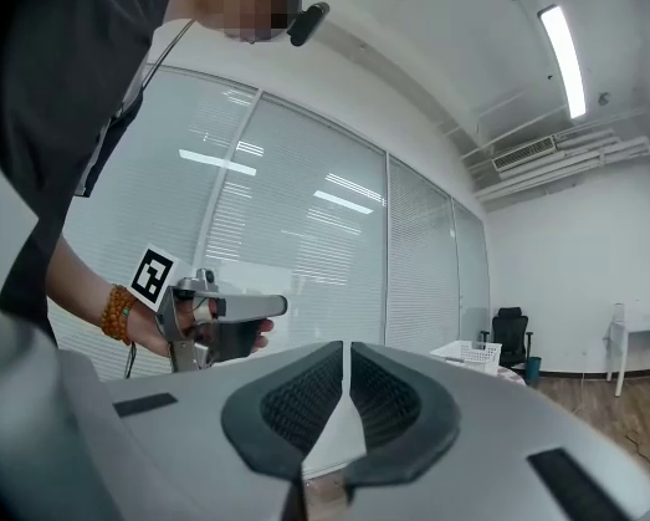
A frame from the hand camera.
**Judge whether the surface at (495, 215) lies more than 4.6 metres away from the camera. Yes or no?**
No.

**What's the depth of the surface at (495, 110) in this frame (m)? Digits only.**
1.32

**Can you tell how far the surface at (372, 251) is from the camera (m)? Digits only.**
1.21

**How far is it from the surface at (214, 195) over to the surface at (495, 110) (m)? Digits only.**
3.04

**Please report the distance between the lens and the surface at (443, 248). Measure in m. Digits only.**
1.62

